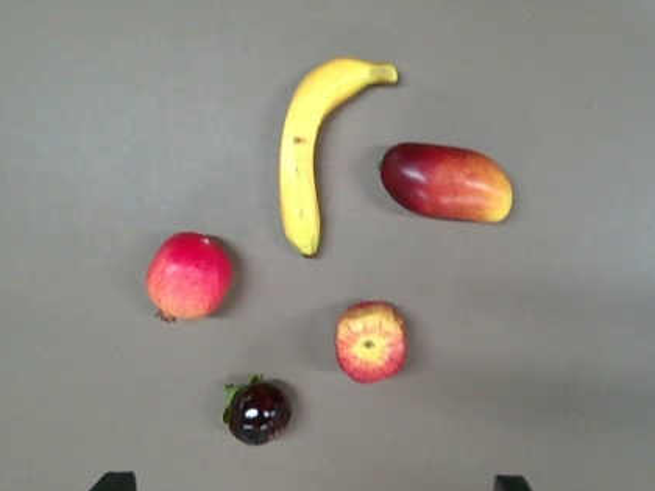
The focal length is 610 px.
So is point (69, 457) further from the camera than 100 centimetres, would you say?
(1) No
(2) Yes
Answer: (1) No
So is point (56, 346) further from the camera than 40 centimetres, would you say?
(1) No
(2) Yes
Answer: (2) Yes
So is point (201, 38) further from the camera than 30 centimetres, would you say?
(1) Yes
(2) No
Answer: (1) Yes
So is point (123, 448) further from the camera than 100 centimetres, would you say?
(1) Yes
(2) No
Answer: (2) No
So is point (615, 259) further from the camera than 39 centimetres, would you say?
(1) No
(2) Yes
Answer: (2) Yes
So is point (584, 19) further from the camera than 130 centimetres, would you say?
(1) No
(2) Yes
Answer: (1) No
